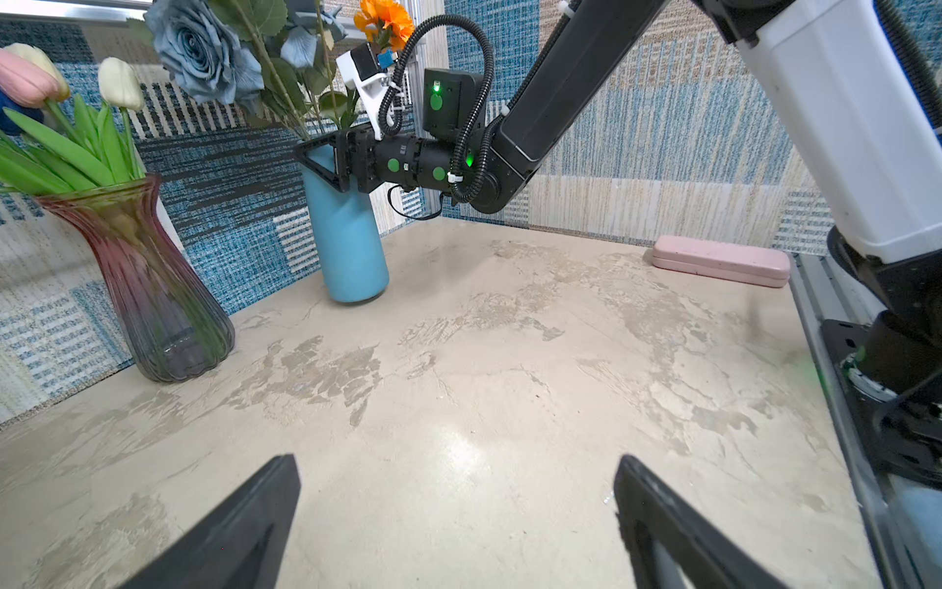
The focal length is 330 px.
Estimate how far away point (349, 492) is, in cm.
27.2
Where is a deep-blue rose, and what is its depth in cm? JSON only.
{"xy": [214, 68], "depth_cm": 33.7}
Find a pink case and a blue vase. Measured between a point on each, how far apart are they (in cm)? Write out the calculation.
Pink case: pixel (750, 264), depth ≈ 46.7 cm
Blue vase: pixel (348, 242), depth ≈ 47.8 cm
Gap across the image ≈ 57.5 cm
Depth gap = 47.8 - 46.7 = 1.1 cm
Distance = sqrt(gap across the image^2 + depth gap^2) = sqrt(57.5^2 + 1.1^2) = 57.5 cm
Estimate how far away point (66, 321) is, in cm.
42.0
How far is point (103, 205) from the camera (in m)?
0.32
